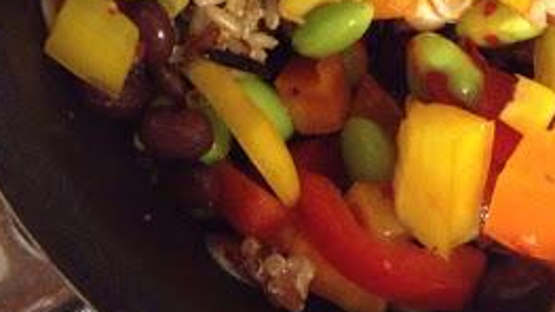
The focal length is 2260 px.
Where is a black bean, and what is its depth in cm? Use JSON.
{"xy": [176, 133], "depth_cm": 40.8}
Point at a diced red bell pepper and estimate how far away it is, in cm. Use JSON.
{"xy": [385, 256], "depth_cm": 41.3}
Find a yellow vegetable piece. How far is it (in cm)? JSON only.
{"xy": [442, 173], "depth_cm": 40.8}
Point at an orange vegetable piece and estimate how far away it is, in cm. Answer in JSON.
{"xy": [553, 201], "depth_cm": 41.1}
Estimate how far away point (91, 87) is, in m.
0.412
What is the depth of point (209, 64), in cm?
42.3
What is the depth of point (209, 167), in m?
0.418
